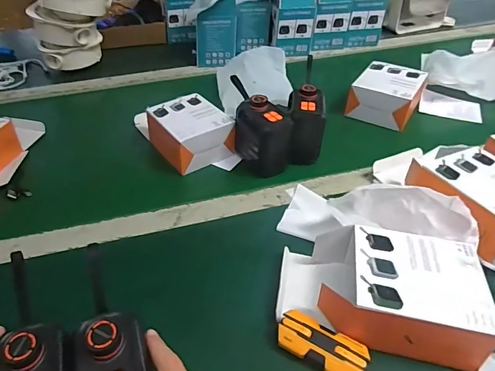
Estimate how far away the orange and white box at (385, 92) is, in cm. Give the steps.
Edge pixels: (351, 84), (418, 104)
True size: about 12.4 cm
Size in pixels = sqrt((418 - 351)^2 + (104 - 84)^2) = 70 px
Focal length: about 390 px
Distance = focal length * true size / size in pixels = 390 * 12.4 / 70 = 69.1 cm
